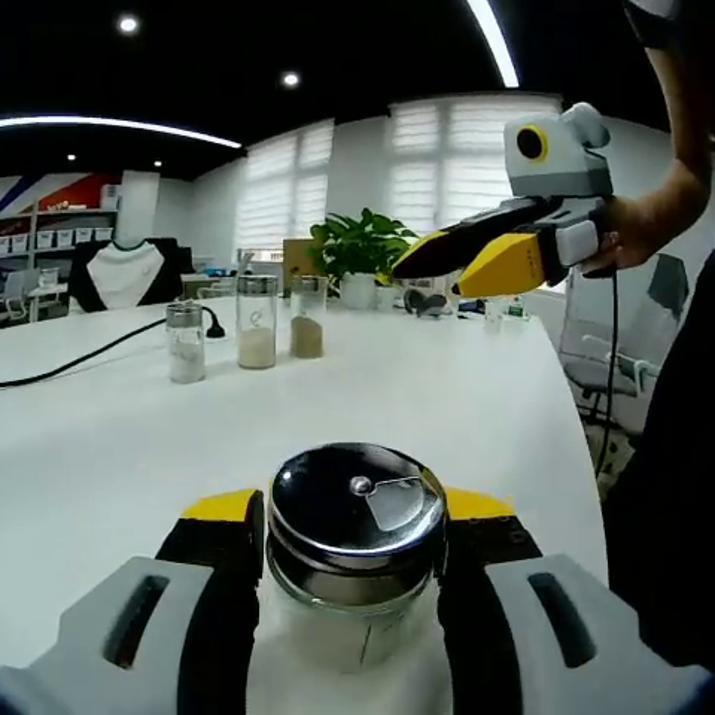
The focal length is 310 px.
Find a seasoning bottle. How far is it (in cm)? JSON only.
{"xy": [255, 289], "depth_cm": 37.7}
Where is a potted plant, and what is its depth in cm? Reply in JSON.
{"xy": [355, 252], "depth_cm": 102.1}
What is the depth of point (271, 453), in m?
0.225
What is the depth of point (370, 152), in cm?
270.8
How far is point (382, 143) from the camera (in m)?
2.615
